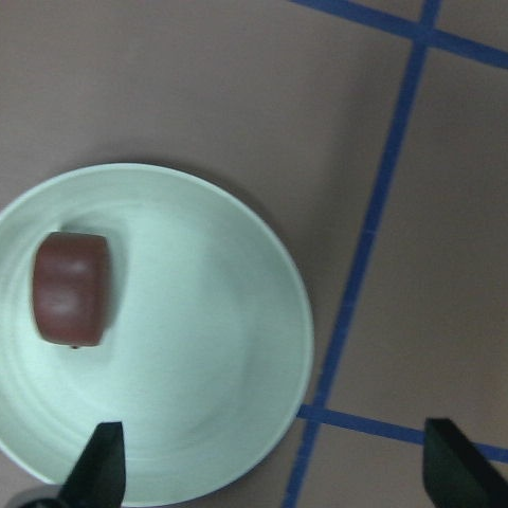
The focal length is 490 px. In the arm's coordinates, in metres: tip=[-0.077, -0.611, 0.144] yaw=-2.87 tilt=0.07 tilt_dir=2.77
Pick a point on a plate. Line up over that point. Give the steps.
Plate: at (200, 364)
Spot straight below the gripper: (239, 316)
Offset right in the image ≈ -0.024 m
Offset up in the image ≈ -0.031 m
Image right, in the arm's axes = (cos(yaw), sin(yaw)) = (cos(-2.87), sin(-2.87)) = (-0.963, -0.268)
Image up, in the arm's axes = (-sin(yaw), cos(yaw)) = (0.268, -0.963)
Move = offset right * image right + offset up * image up = -0.024 * (-0.963, -0.268) + (-0.031) * (0.268, -0.963) = (0.015, 0.036) m
Target = tip + move = (-0.077, -0.611) + (0.015, 0.036) = (-0.062, -0.575) m
Distance to move = sqrt(0.015^2 + 0.036^2) = 0.039 m
Lined up to begin with (within 0.02 m)? 0.039 >= 0.02, so no
